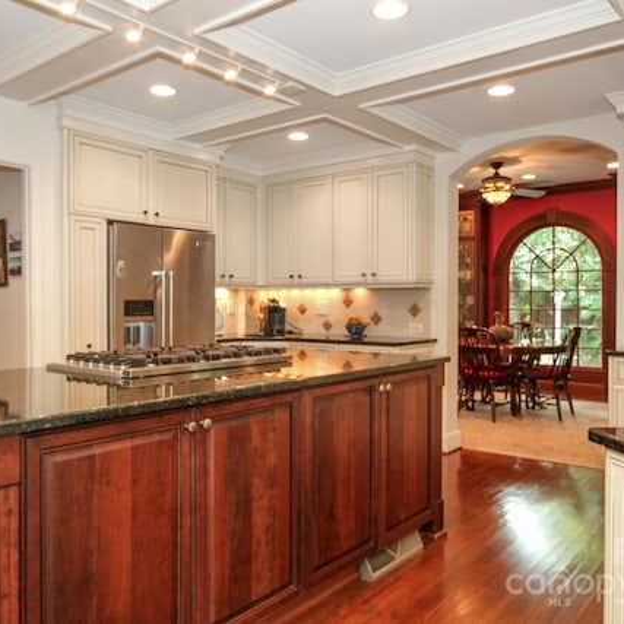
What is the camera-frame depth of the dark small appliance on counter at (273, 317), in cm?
599.6
